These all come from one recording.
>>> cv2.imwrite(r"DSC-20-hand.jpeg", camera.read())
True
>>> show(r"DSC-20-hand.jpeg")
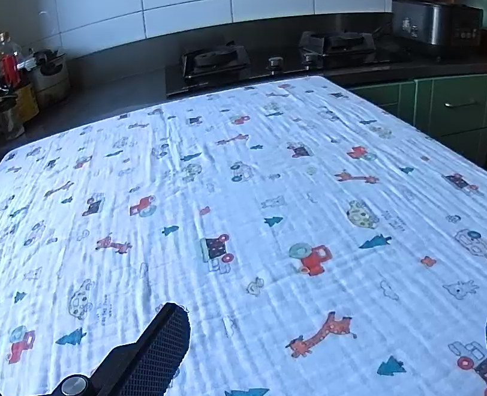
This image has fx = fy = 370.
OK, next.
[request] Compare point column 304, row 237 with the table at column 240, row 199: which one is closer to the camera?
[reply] point column 304, row 237
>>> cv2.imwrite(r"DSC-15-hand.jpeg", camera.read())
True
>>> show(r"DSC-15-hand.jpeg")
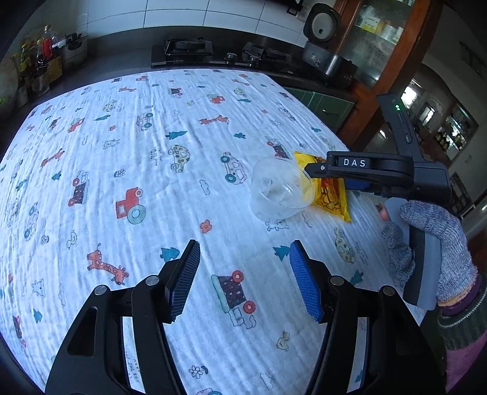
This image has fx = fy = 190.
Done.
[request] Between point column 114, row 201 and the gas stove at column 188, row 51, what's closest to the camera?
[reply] point column 114, row 201
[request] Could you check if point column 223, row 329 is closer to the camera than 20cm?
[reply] Yes.
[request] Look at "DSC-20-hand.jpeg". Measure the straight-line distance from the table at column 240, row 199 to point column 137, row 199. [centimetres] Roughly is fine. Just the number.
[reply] 14
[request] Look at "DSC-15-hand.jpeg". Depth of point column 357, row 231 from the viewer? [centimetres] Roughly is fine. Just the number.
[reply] 23
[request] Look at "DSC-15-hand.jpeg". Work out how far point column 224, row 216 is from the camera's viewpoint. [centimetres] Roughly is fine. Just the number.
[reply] 19
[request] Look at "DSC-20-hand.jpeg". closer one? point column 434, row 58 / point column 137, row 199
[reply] point column 137, row 199
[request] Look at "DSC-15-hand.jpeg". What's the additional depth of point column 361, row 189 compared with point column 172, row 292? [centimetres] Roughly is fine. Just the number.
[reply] 16
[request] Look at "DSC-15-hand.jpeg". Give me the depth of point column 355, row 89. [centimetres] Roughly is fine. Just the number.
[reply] 90
